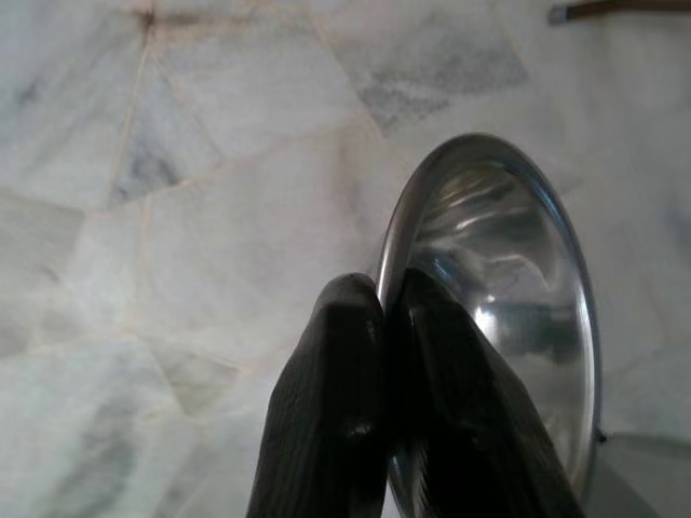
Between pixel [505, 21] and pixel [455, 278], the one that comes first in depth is pixel [455, 278].
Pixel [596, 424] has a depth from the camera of 161 mm.
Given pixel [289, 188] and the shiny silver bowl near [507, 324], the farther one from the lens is pixel [289, 188].
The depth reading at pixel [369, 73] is 683 mm.
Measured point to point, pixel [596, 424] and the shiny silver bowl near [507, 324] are 48 mm apart.
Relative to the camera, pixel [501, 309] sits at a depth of 168 mm.
